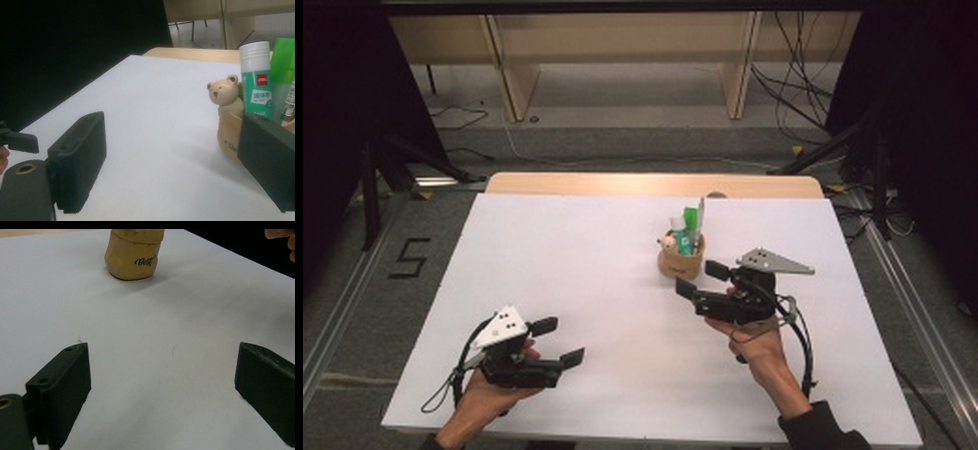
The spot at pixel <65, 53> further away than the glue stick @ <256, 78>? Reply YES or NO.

YES.

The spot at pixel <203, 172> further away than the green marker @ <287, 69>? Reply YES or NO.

YES.

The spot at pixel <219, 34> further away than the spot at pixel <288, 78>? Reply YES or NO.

YES.

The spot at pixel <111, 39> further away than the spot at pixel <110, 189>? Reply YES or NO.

YES.

